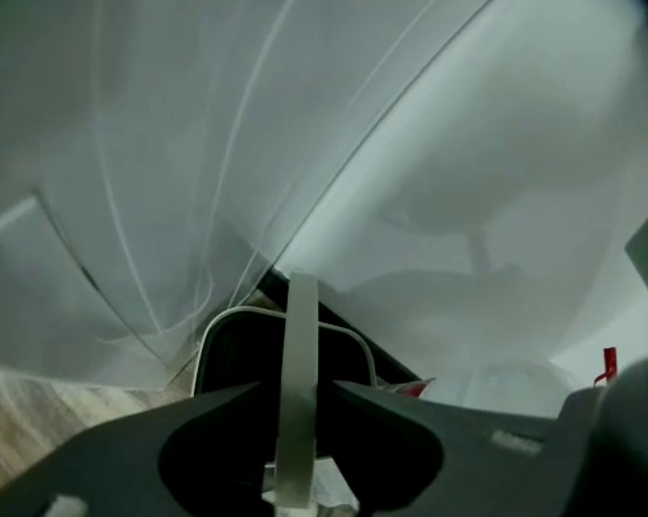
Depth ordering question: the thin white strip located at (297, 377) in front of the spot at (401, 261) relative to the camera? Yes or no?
yes
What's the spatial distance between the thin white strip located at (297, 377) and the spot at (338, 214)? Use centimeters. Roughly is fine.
23 cm
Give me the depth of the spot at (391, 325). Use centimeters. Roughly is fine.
38 cm
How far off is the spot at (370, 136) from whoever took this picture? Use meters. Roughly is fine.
0.21 m
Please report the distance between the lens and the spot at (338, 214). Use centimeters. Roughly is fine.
28 cm
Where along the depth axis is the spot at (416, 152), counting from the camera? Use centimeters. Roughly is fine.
21 cm
